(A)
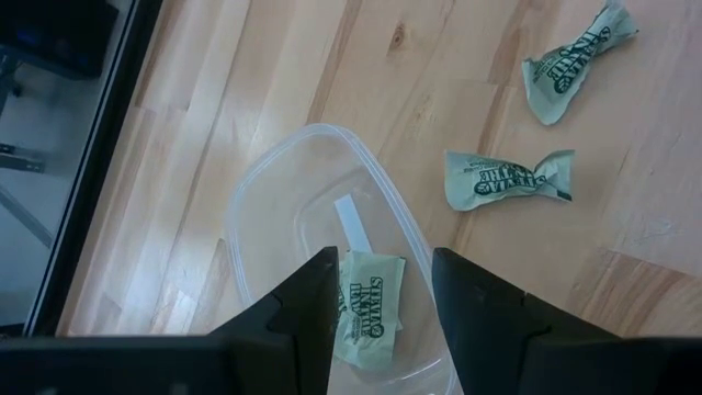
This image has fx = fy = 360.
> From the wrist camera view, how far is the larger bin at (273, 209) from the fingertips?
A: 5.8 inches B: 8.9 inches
A
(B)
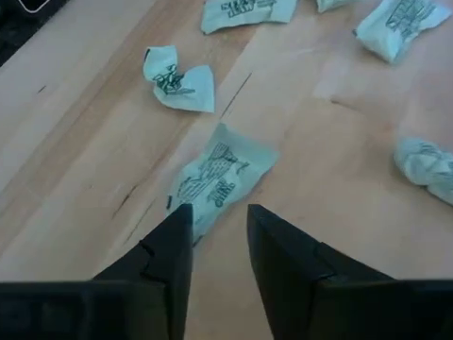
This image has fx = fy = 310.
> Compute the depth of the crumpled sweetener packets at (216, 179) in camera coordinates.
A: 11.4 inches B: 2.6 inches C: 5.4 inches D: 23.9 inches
C
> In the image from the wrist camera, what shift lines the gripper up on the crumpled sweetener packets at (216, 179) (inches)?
left by 0.1 inches; up by 0.1 inches
